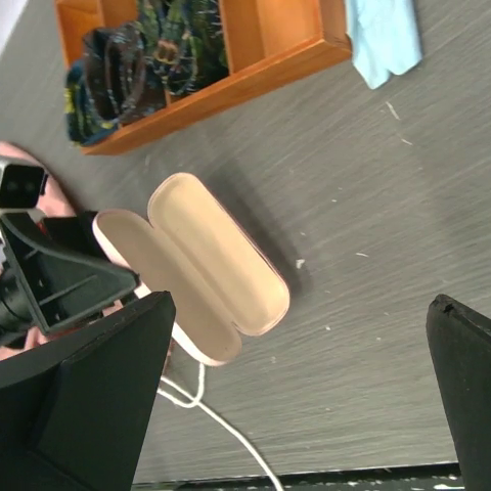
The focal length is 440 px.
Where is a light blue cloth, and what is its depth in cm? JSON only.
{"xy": [381, 19], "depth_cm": 31.4}
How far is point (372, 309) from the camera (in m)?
0.362
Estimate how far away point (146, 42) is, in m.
0.382
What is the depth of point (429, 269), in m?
0.329
